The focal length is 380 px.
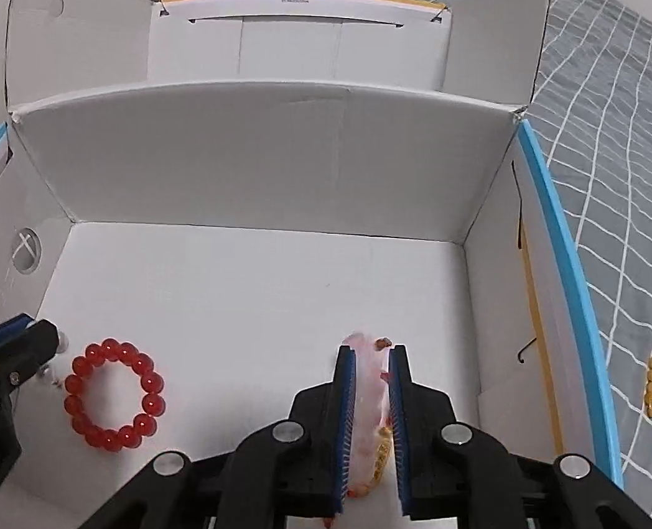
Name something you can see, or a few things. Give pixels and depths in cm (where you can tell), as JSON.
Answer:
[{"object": "open white cardboard box", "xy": [265, 159], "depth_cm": 22.4}, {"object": "pink bead bracelet", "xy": [369, 395]}, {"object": "red bead bracelet", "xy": [114, 403]}]

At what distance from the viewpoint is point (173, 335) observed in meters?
0.237

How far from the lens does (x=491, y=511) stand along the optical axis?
5.2 centimetres

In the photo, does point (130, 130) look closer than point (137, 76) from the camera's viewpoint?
Yes

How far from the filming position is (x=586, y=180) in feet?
1.055

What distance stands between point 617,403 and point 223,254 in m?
0.302

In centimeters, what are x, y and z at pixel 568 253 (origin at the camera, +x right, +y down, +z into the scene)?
(9.5, -0.4, 12.9)

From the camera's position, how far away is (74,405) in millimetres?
200

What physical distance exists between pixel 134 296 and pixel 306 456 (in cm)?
22.4

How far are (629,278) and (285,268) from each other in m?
0.287

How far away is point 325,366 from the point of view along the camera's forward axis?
0.227 meters

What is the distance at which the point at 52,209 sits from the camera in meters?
0.257

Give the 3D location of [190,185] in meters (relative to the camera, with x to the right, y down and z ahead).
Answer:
(-0.093, -0.053, 0.246)

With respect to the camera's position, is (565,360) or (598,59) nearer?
(565,360)

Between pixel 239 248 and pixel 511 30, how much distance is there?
239 millimetres

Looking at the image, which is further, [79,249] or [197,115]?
[79,249]

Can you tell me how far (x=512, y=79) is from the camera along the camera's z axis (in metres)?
0.190

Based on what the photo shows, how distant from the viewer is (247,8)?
1.151ft
